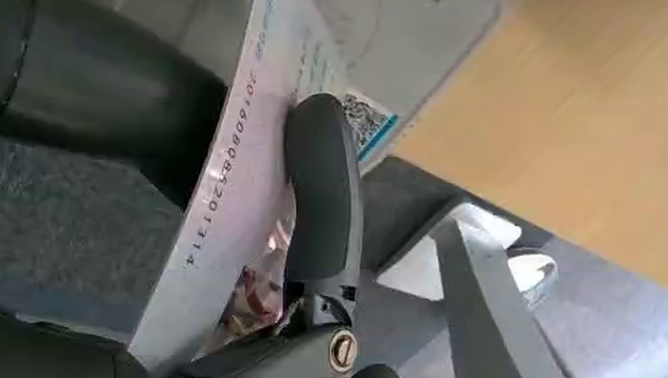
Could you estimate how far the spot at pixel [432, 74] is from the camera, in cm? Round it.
19 centimeters
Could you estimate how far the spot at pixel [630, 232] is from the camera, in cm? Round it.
36 centimeters
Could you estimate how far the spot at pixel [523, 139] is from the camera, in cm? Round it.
27 centimeters
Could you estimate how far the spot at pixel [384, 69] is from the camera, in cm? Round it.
18 centimeters
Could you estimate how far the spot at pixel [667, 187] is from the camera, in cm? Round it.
34 centimeters
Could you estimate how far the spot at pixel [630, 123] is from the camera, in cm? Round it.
29 centimeters
